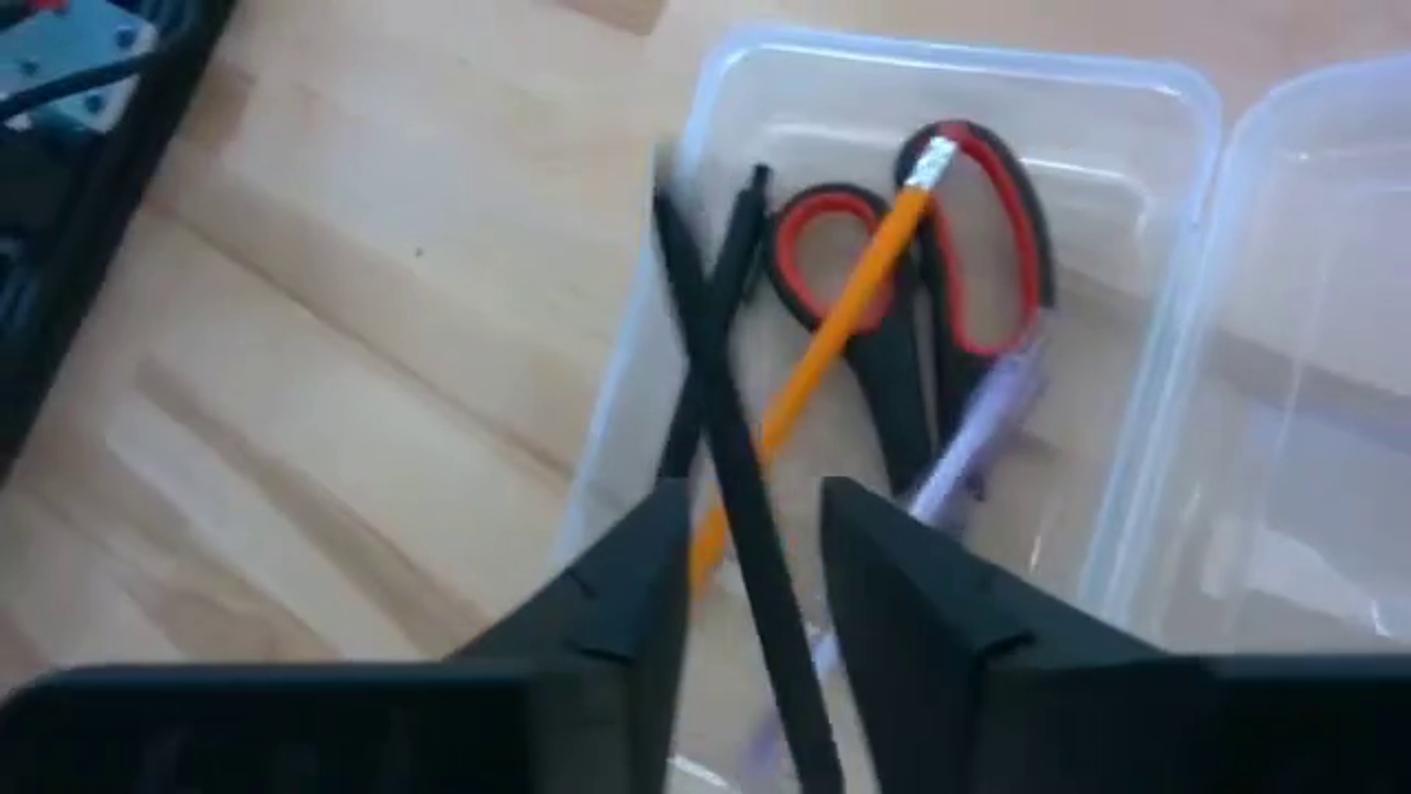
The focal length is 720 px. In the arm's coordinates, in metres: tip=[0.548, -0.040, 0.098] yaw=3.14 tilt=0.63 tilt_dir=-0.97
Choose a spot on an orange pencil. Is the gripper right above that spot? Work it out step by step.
Orange pencil: pixel (894, 234)
Where the gripper would land: (881, 513)
Gap right in the image ≈ 0.009 m
Gap up in the image ≈ 0.075 m
Image right, in the arm's axes = (cos(yaw), sin(yaw)) = (cos(3.14), sin(3.14)) = (-1.000, 0.002)
Image up, in the arm's axes = (-sin(yaw), cos(yaw)) = (-0.002, -1.000)
Move = gap right × image right + gap up × image up = 0.009 × (-1.000, 0.002) + 0.075 × (-0.002, -1.000) = (-0.009, -0.075) m
New position = tip + move = (0.548, -0.040) + (-0.009, -0.075) = (0.539, -0.115) m
Distance to move = √((-0.009)² + (-0.075)²) = 0.076 m
Lined up (within 0.02 m)? 0.076 ≥ 0.02, so no
